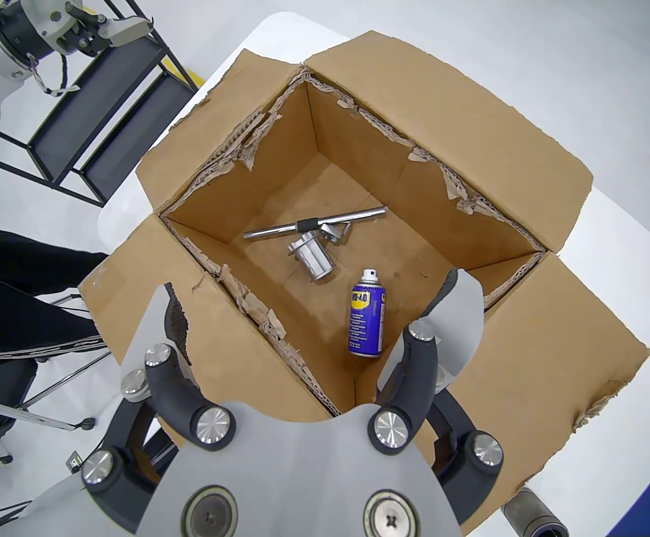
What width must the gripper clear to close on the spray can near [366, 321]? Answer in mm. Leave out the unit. 45
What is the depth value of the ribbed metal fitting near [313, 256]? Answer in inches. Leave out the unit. 13.5
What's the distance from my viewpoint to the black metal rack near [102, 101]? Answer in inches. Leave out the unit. 36.7
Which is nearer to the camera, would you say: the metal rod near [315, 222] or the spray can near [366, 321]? spray can
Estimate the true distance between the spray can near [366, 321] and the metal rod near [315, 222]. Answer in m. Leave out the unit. 0.163
